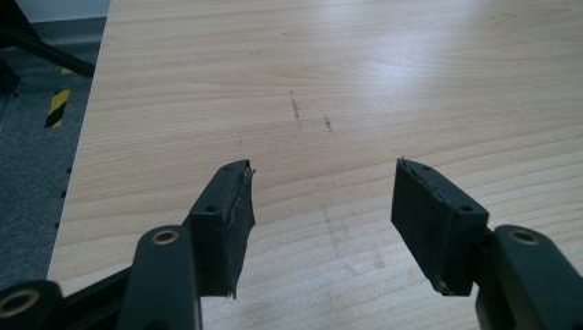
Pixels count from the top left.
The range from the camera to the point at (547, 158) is 20.4 centimeters.
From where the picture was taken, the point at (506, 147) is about 20.9 centimeters away.
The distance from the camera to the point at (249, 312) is 14.3 centimeters.
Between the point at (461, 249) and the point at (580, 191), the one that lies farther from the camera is the point at (580, 191).
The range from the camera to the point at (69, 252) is 15.7 centimeters.
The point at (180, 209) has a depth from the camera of 17.3 centimeters.
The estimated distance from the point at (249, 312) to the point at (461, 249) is 10.6 centimeters.
